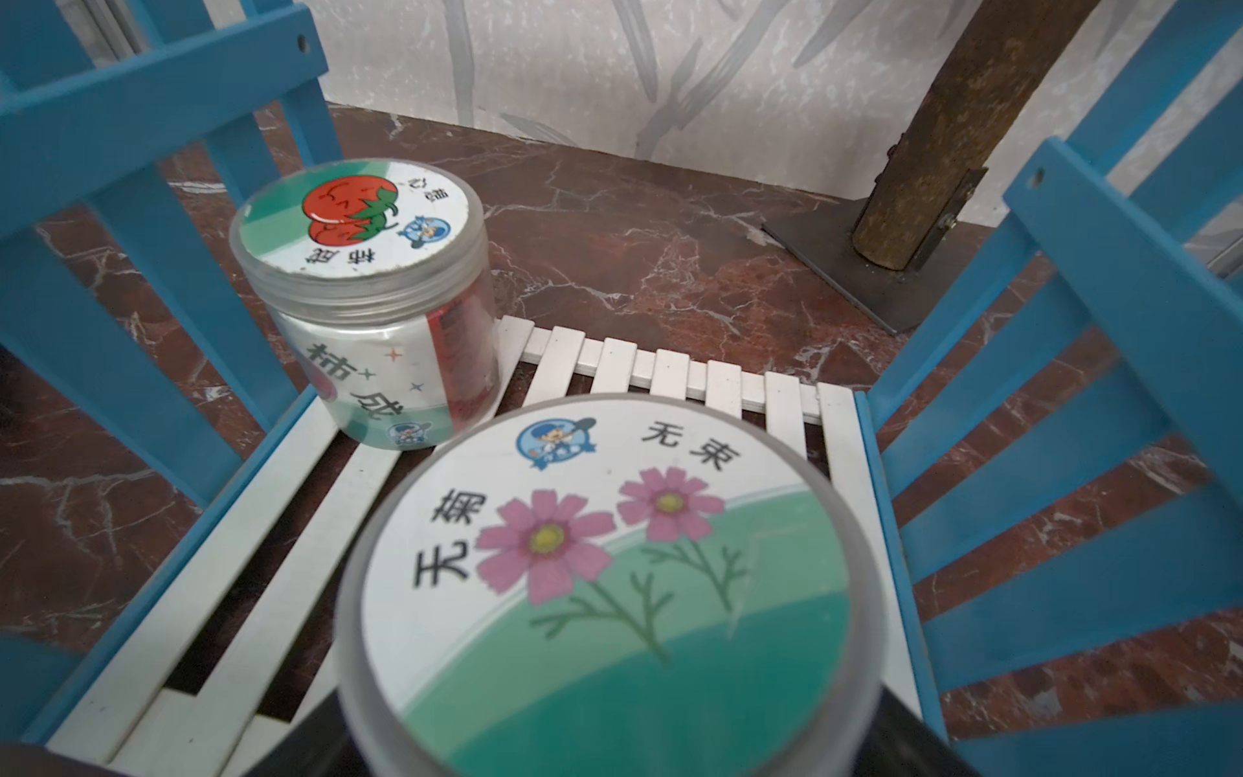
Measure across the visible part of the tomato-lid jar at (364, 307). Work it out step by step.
True size ≈ 7.9 cm
Edges: (291, 348), (487, 240)
Size in pixels = √((487 - 291)² + (348 - 240)²) = 224 px
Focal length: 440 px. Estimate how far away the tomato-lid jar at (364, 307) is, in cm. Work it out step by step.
Distance = focal length · true size / size in pixels = 440 · 7.9 / 224 = 15.5 cm
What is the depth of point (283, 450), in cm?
19.3
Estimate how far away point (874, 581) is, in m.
0.07
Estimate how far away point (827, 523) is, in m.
0.07
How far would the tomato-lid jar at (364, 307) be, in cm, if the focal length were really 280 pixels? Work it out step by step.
Distance = focal length · true size / size in pixels = 280 · 7.9 / 224 = 9.9 cm
